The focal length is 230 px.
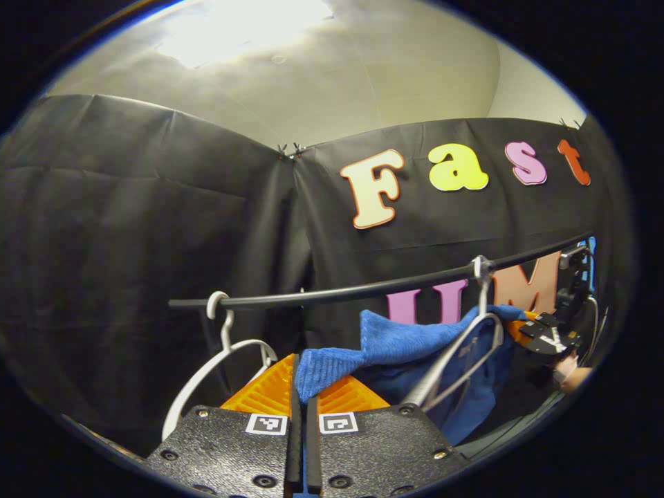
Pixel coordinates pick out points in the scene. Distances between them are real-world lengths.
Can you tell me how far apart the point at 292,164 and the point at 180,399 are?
3.642 feet

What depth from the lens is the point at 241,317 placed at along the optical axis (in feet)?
1.91

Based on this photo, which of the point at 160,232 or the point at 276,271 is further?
the point at 276,271

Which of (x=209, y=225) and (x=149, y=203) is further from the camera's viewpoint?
(x=209, y=225)

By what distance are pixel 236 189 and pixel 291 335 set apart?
2.082ft

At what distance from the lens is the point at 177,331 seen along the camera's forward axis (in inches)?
14.94

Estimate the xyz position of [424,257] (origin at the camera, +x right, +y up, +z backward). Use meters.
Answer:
(0.319, -0.032, -0.714)

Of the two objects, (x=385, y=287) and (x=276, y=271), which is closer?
(x=385, y=287)

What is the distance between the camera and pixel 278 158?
919mm

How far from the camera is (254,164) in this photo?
75.6 centimetres

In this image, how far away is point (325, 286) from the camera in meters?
0.88

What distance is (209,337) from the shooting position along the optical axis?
22.5cm

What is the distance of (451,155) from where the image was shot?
26.94 inches

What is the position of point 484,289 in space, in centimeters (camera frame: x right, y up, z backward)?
(21.1, -6.0, -24.6)

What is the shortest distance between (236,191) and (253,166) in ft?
0.58

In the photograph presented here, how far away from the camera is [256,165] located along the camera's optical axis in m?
0.77

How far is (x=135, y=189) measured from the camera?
0.33 meters

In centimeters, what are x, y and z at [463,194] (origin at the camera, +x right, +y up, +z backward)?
(46.9, 21.7, -66.3)

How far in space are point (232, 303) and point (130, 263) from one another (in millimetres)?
303

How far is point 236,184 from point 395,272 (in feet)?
2.12

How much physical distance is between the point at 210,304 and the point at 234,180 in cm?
57.8

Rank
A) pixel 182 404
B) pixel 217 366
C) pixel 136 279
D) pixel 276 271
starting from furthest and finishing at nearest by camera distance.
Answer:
pixel 276 271 > pixel 136 279 > pixel 217 366 > pixel 182 404

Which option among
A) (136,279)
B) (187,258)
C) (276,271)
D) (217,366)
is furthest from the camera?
(276,271)
